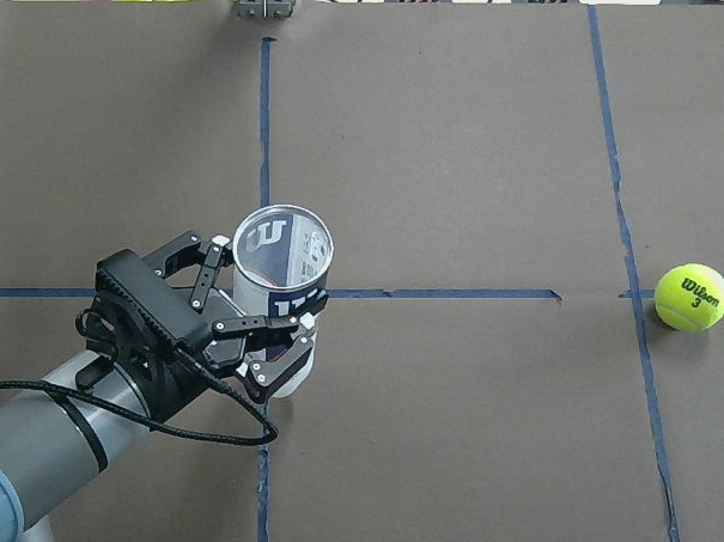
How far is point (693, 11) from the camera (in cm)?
103.6
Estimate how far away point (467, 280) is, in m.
0.903
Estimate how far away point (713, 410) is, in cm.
85.4
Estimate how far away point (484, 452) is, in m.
0.835
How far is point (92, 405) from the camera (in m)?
0.547
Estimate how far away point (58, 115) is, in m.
0.977
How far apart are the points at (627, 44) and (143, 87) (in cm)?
59.0
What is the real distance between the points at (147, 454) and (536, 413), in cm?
39.6
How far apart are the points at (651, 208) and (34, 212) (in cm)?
68.9
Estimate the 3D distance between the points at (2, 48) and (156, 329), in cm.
67.6
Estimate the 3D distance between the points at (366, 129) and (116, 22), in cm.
34.0
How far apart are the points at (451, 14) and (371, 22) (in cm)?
10.0
